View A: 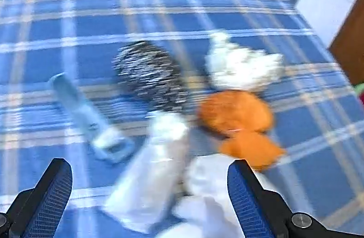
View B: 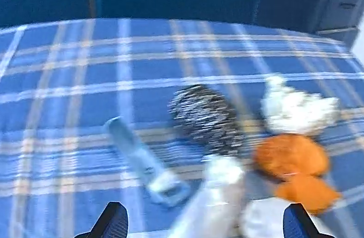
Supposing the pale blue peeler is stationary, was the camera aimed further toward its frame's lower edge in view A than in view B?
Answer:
Yes
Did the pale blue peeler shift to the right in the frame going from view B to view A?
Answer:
No
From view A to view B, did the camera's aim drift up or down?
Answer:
Up
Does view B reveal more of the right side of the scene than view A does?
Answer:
No
